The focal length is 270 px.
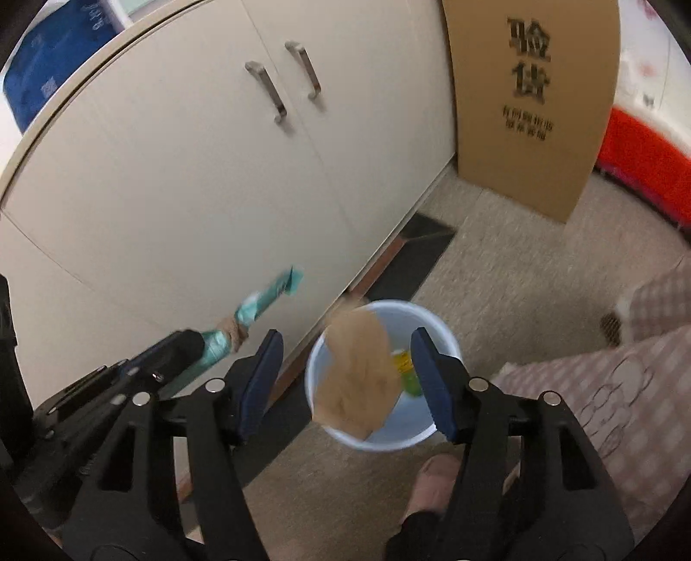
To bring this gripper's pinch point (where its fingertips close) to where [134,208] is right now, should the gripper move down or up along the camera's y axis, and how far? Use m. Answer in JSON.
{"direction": "up", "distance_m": 0.103}

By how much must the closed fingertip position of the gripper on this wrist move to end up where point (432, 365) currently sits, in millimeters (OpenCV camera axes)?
(30, 0, -39)

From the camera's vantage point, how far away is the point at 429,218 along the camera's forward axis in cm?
82.2

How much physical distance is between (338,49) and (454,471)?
2.792ft

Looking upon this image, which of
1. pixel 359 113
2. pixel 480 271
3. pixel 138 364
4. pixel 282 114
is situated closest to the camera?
pixel 138 364

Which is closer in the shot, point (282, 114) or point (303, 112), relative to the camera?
point (282, 114)

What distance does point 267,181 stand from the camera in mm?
372

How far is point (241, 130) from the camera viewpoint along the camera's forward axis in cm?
29.8

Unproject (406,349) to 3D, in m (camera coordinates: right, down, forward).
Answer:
(0.135, 0.193, 0.579)

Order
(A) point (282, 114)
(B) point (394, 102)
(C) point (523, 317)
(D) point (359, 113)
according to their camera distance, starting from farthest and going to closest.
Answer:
(C) point (523, 317)
(B) point (394, 102)
(D) point (359, 113)
(A) point (282, 114)

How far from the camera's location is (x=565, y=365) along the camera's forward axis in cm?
19.8

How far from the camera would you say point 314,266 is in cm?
54.9

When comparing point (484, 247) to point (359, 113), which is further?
point (484, 247)

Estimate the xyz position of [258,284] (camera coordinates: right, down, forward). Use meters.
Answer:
(-0.156, 0.034, 0.455)

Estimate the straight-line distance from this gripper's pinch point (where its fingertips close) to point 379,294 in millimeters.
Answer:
621

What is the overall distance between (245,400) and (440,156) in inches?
33.59

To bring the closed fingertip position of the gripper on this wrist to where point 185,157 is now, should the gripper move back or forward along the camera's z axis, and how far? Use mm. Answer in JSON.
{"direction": "forward", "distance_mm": 130}

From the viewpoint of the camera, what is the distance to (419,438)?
31.4cm

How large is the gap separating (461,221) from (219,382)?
0.833 meters

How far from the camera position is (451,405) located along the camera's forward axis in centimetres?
6.9

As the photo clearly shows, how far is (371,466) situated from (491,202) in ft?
2.810

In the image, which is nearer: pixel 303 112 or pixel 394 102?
pixel 303 112

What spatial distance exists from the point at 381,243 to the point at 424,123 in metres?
0.350

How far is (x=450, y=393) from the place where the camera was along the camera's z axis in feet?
0.240

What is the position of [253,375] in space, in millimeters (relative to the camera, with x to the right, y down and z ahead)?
(-33, 38, 84)

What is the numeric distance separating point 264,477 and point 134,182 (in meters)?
0.751

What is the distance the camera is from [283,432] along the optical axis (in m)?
0.602
